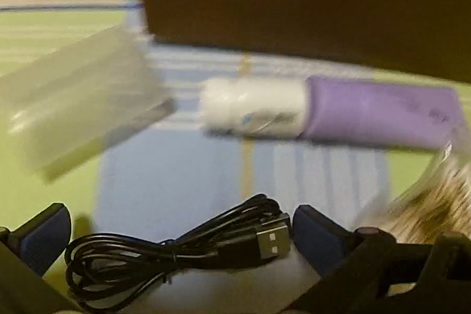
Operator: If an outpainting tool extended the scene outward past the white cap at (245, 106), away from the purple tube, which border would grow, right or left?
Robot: left
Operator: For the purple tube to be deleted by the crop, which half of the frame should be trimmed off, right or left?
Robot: right
